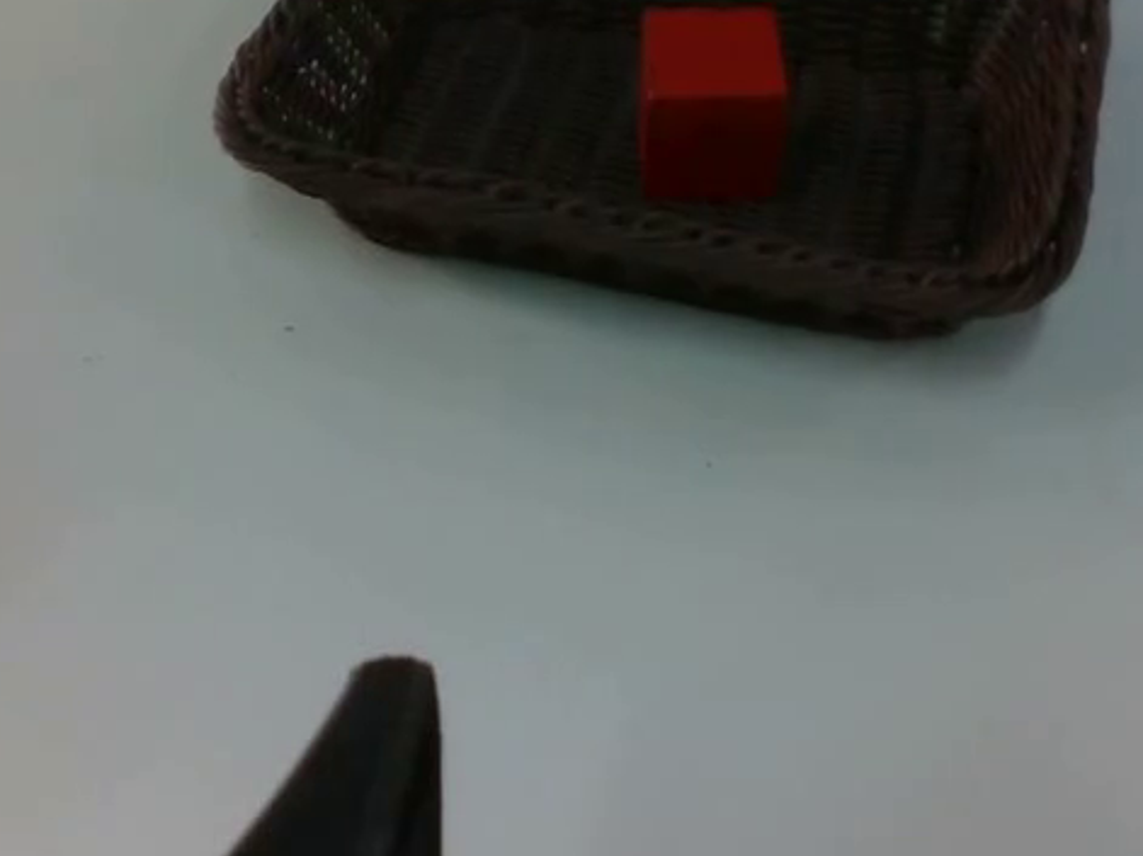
Width of the red cube at x=712, y=64 please.
Options: 4.9 centimetres | 9.1 centimetres | 16.9 centimetres
=> 4.9 centimetres
How far from the camera would you say the red cube at x=712, y=64 is?
Options: 80.9 centimetres | 32.8 centimetres | 51.5 centimetres | 126.9 centimetres
=> 51.5 centimetres
how big is the red cube at x=712, y=64 lengthwise
Options: 6.9 centimetres | 3.5 centimetres | 26.7 centimetres | 13.5 centimetres
=> 6.9 centimetres
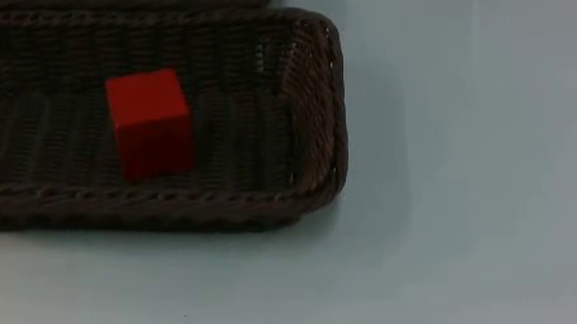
How far from the camera would you say the red cube at x=149, y=106 is?
Options: 50.9 centimetres | 83.0 centimetres | 19.1 centimetres | 31.2 centimetres
=> 50.9 centimetres
